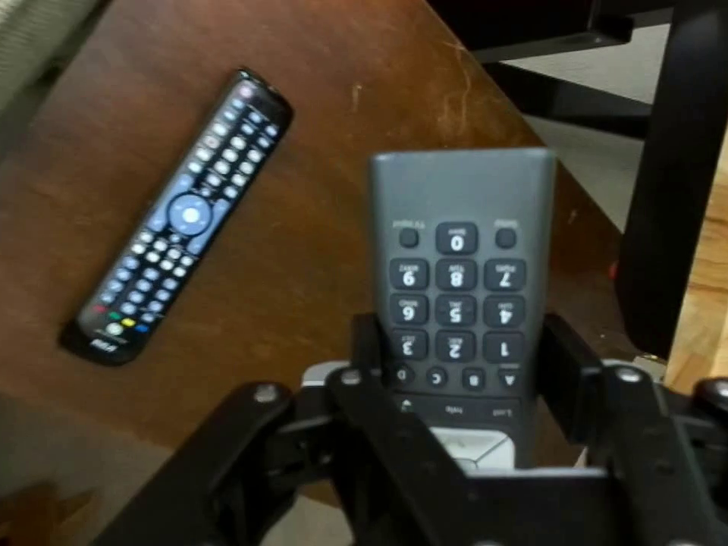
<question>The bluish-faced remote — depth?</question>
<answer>355 mm</answer>
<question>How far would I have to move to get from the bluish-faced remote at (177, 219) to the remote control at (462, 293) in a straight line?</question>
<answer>251 mm</answer>
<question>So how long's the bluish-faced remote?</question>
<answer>213 mm</answer>
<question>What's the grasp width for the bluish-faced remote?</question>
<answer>43 mm</answer>
